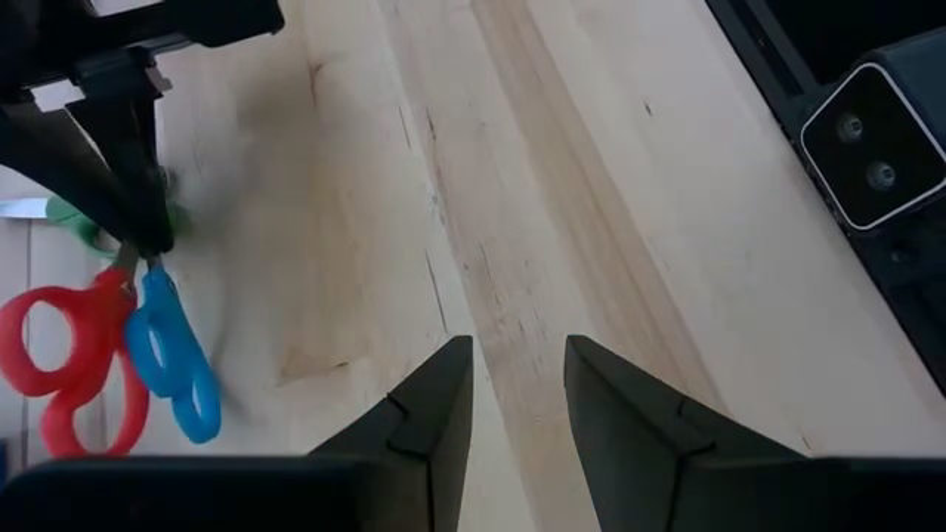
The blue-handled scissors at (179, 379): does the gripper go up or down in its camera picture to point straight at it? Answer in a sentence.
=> Move down in the image.
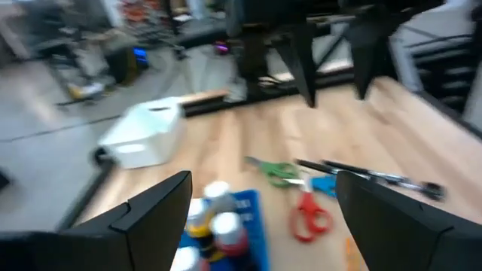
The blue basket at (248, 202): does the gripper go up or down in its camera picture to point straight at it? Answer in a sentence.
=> Move down in the image.
